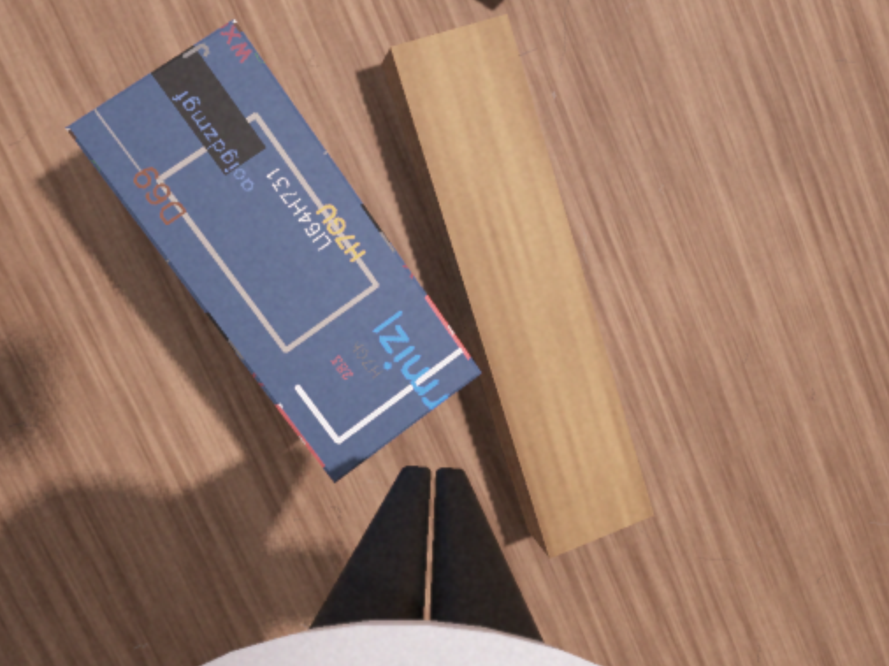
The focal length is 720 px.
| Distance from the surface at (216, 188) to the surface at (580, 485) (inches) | 4.6 inches |
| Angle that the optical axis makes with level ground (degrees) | 76° |
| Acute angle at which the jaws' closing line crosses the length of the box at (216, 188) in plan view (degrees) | 52° |
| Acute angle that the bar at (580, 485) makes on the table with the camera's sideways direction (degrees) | 72° |
